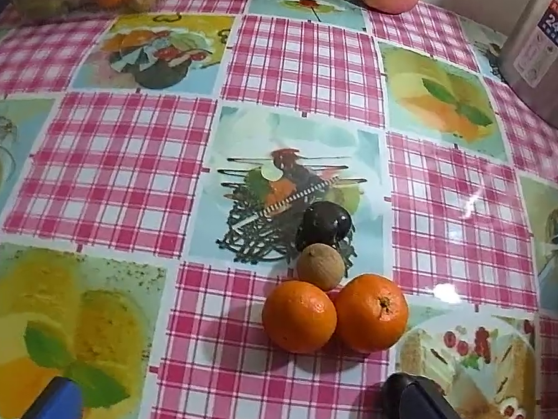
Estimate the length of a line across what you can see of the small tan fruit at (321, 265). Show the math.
Physical span ≈ 2.5 cm
Opposite edges: (299, 255), (343, 276)
Span in pixels = √((343 − 299)² + (276 − 255)²) = 49 px
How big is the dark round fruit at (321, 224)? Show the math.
Physical span ≈ 3.0 cm
Opposite edges: (298, 228), (351, 220)
Span in pixels = √((351 − 298)² + (228 − 220)²) = 54 px
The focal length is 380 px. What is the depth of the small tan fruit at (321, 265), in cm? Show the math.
Distance from the camera = focal length × physical span ÷ span in pixels = 380 × 2.5 ÷ 49 = 19.4 cm
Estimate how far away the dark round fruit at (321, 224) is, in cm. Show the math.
Distance from the camera = focal length × physical span ÷ span in pixels = 380 × 3.0 ÷ 54 = 21.1 cm
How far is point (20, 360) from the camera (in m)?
0.188
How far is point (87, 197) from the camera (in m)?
0.227
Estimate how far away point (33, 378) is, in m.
0.185
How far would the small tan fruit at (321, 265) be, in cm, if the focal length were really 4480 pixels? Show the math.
Distance from the camera = focal length × physical span ÷ span in pixels = 4480 × 2.5 ÷ 49 = 228.6 cm
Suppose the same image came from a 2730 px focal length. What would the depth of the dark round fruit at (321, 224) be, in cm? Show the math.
Distance from the camera = focal length × physical span ÷ span in pixels = 2730 × 3.0 ÷ 54 = 151.7 cm
